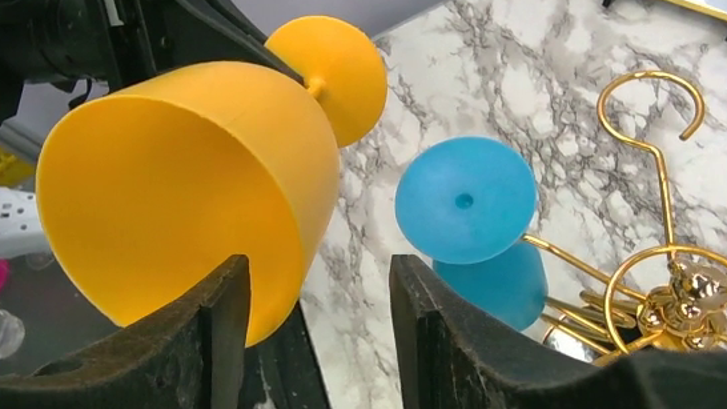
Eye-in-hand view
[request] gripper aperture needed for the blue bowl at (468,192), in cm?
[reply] 7.3 cm, roughly.
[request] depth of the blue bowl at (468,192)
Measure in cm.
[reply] I'd estimate 28.5 cm.
